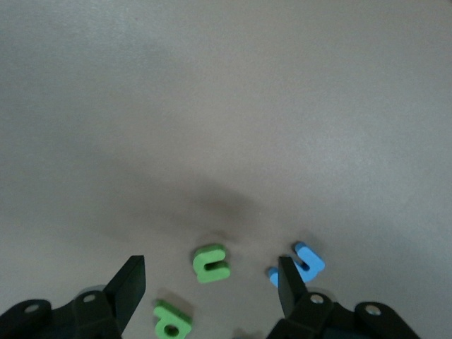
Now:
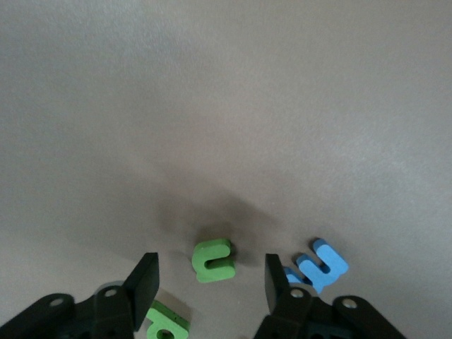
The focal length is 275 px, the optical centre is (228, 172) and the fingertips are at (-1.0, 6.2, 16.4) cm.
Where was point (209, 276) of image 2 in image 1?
[207, 276]
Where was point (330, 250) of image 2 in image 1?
[309, 251]
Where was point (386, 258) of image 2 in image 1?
[357, 256]
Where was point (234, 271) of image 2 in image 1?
[229, 272]
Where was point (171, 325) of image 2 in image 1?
[176, 321]
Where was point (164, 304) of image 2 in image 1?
[169, 303]
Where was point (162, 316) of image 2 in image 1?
[168, 312]
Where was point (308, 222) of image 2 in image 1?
[290, 228]
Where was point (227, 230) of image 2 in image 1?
[221, 235]
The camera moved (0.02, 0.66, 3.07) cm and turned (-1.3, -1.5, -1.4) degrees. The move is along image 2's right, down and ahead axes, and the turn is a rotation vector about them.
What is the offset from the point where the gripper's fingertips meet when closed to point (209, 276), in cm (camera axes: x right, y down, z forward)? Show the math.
In image 1: (207, 276)
Lens distortion: small
Corrected for the turn = (207, 276) rotated by (1.3, 1.5, 1.4) degrees = (212, 268)
Parallax in y = 268 - 276 = -8 px, too small to triangulate
Depth by eye ≈ 16.4 cm
Right of the camera = (x - centre x) * depth / focal length = (209 - 228) * 16.4 / 275 = -1.1 cm
Down from the camera = (y - centre y) * depth / focal length = (276 - 172) * 16.4 / 275 = 6.2 cm
Offset = (right, down, depth) - fingertips = (-1.1, 6.2, 16.4) - (-1.0, 6.2, 16.4) = (-0.1, 0.0, 0.0) cm
Would the fingertips close on that exact spot? yes
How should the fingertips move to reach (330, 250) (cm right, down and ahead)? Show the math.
In image 1: (309, 251)
Lens distortion: small
Corrected for the turn = (309, 251) rotated by (1.3, 1.5, 1.4) degrees = (314, 247)
Parallax in x = 314 - 330 = -16 px
Pixels from centre = 314 - 228 = 86 px
Depth = (focal length * move right - pixels from centre * move ahead) / parallax = (275 * 0.02 - 86 * 3.07) / (-16) = (5.5 - 264.02) / (-16) = -258.52 / (-16) = 16.2 cm
Right of the camera = (x - centre x) * depth / focal length = (330 - 228) * 16.2 / 275 = 6.0 cm
Down from the camera = (y - centre y) * depth / focal length = (250 - 172) * 16.2 / 275 = 4.6 cm
Offset = (right, down, depth) - fingertips = (6.0, 4.6, 16.2) - (-1.0, 6.2, 16.4) = (7.0, -1.6, -0.2) cm
Would the fingertips close on that exact spot? no
